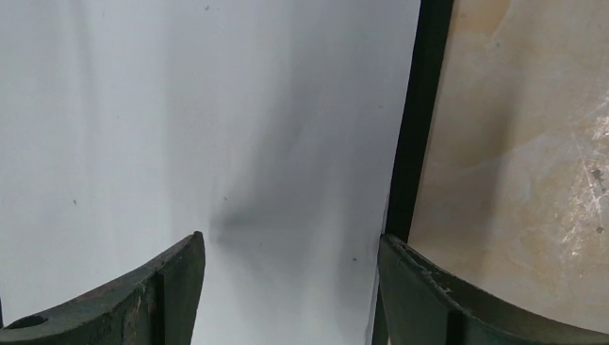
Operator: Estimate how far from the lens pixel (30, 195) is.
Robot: roughly 21.5 cm
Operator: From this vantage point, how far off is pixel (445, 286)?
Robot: roughly 9.5 cm
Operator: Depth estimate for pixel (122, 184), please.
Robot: roughly 18.8 cm
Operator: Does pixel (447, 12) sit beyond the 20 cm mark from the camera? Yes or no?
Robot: no
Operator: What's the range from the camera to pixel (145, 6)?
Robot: roughly 16.6 cm
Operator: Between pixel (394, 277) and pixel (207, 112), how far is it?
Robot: roughly 9.8 cm
